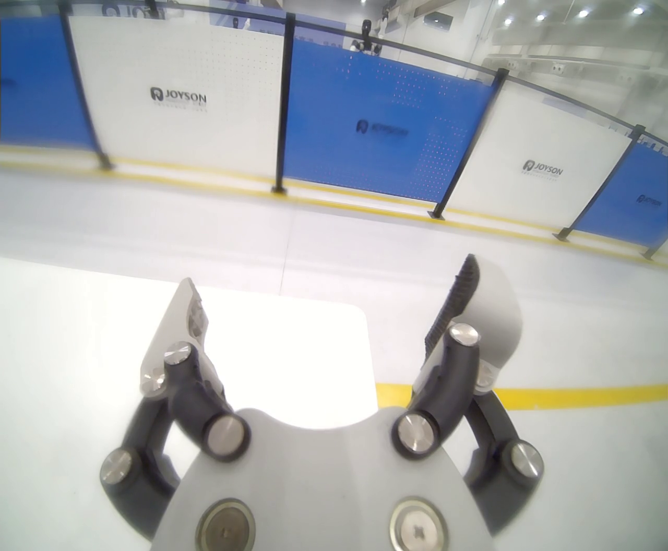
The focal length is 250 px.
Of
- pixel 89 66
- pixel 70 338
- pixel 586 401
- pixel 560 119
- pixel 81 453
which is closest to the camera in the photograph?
pixel 81 453

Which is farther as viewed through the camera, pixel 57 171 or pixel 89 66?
pixel 57 171

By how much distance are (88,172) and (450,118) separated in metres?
2.814

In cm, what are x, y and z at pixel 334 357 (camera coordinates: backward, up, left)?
(-41.2, -15.0, -1.1)

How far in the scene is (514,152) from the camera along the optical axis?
6.480 feet

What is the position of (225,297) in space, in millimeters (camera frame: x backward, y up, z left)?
(-465, -58, 190)

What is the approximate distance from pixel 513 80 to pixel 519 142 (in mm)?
478

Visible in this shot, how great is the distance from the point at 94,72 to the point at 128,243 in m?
1.340

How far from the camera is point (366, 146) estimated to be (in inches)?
76.64

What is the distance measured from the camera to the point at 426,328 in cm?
129.0

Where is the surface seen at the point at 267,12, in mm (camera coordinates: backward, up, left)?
(-1456, 1566, 373)

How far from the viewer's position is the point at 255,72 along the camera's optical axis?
1.639 m

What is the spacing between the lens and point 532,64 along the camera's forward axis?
1634 millimetres

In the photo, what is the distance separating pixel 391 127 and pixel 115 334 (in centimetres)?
204.3

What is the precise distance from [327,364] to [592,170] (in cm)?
304.2

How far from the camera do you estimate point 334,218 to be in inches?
75.26

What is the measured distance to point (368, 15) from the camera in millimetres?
1516

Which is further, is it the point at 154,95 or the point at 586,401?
the point at 154,95

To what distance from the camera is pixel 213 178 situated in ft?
6.738

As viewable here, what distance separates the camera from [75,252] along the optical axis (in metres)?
1.300

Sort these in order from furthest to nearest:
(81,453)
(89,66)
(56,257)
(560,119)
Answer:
(560,119), (89,66), (56,257), (81,453)

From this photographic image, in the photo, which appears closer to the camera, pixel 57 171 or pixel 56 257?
pixel 56 257

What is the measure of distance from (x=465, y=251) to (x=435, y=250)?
0.881 feet
